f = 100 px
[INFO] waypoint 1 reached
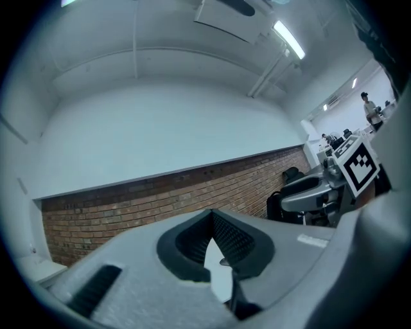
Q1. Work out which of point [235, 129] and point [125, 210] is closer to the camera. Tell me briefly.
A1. Point [125, 210], by the look of it.

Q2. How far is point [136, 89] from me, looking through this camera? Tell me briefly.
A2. Roughly 94.1 cm from the viewpoint.

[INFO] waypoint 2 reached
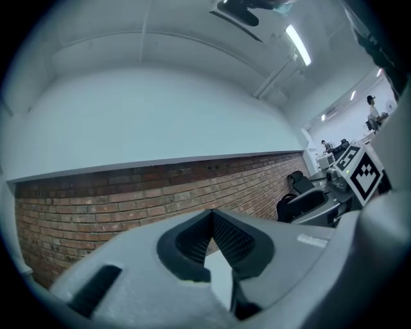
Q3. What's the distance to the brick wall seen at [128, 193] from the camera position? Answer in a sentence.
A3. The brick wall seen at [128, 193] sits about 49.8 cm away.

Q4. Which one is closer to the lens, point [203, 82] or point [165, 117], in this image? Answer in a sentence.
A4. Point [165, 117] is closer to the camera.

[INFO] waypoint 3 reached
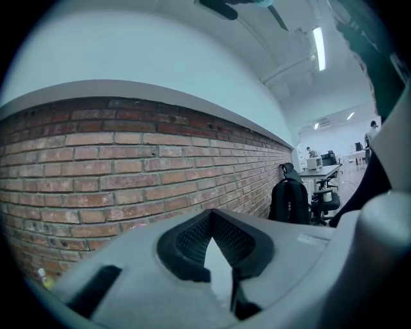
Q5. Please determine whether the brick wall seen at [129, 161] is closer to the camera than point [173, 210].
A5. Yes

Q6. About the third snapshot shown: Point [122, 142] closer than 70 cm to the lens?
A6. Yes

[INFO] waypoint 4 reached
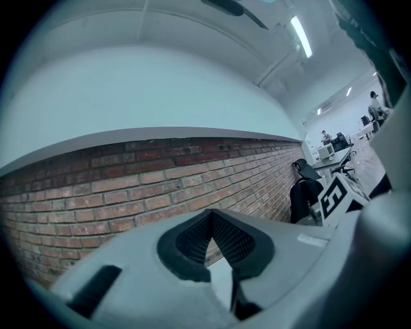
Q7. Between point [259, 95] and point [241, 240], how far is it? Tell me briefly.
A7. Approximately 191.3 cm.

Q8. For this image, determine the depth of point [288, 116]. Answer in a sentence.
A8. It's about 228.2 cm away.

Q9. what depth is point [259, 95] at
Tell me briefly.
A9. 130.3 cm from the camera.

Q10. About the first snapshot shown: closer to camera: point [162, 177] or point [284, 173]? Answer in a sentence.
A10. Point [162, 177] is nearer.

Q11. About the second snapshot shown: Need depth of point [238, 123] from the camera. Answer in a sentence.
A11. It's 101.2 cm away.

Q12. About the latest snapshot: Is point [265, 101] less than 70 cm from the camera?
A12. No

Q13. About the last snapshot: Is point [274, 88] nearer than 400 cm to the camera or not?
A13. Yes

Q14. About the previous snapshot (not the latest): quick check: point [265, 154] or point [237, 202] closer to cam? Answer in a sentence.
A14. Point [237, 202] is closest.

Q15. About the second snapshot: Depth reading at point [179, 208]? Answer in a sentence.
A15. Its depth is about 59.3 cm.

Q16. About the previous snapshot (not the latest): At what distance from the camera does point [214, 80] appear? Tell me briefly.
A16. Somewhere near 51.0 cm.

